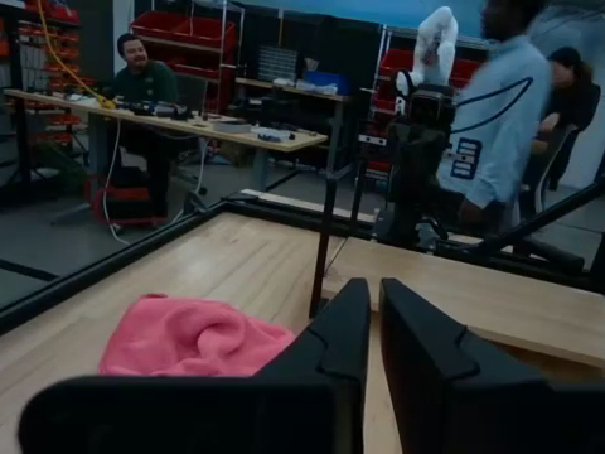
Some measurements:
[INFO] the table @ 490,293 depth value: 0.54 m.
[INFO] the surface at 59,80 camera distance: 2.97 m.
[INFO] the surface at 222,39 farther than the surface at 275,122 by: 1.90 m.
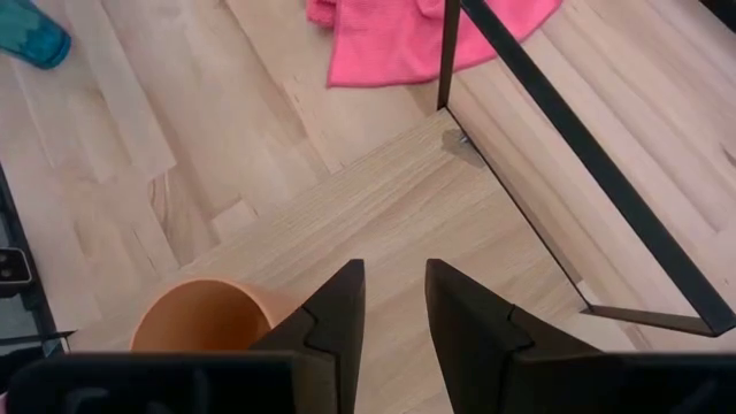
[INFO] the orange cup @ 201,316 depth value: 0.24 m.
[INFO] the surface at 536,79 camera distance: 0.18 m.
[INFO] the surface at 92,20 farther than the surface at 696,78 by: 0.12 m.
